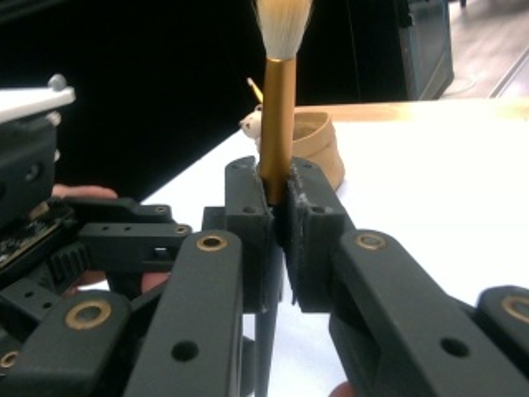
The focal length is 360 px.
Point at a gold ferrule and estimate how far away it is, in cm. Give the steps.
Pixel: (280, 73)
Edge pixels: (272, 204), (281, 60)
Size in the image = √((281 − 272)² + (204 − 60)²) = 144 px
Actual size ≈ 3.8 cm
Depth = focal length × actual size / size in the image = 360 × 3.8 / 144 = 9.5 cm
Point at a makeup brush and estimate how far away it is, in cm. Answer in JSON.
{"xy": [281, 42], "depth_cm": 8.5}
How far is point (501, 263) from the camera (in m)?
0.237
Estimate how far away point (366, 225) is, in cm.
31.3
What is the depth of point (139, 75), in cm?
111.0
